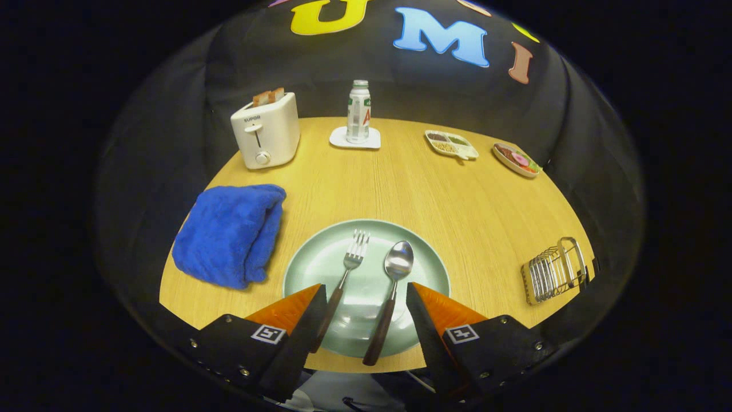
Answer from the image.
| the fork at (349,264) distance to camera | 22.0 centimeters |
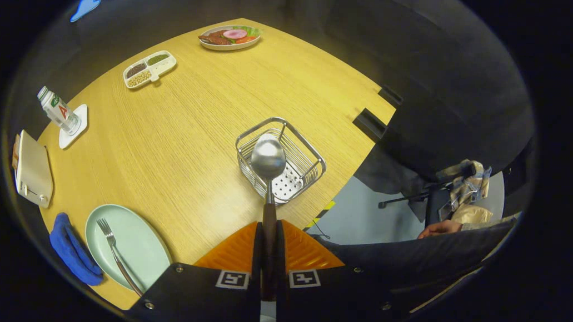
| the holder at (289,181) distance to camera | 27.9 centimeters |
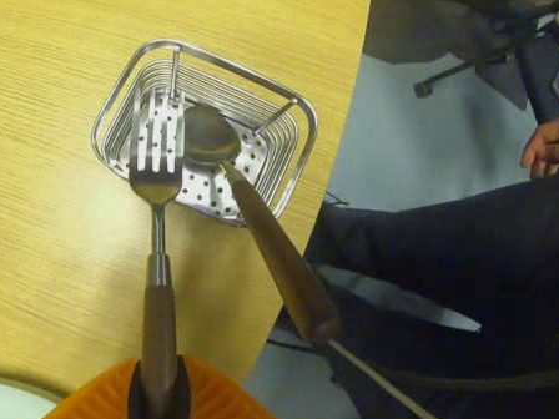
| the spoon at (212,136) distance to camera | 24.0 centimeters |
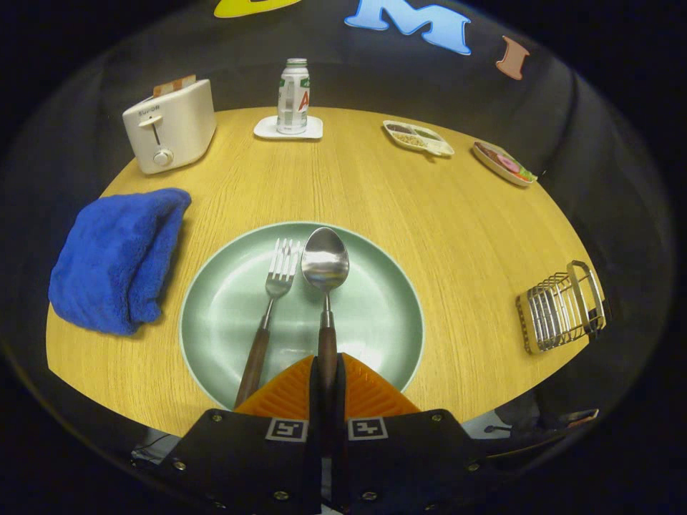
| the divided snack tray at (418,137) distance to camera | 41.7 centimeters |
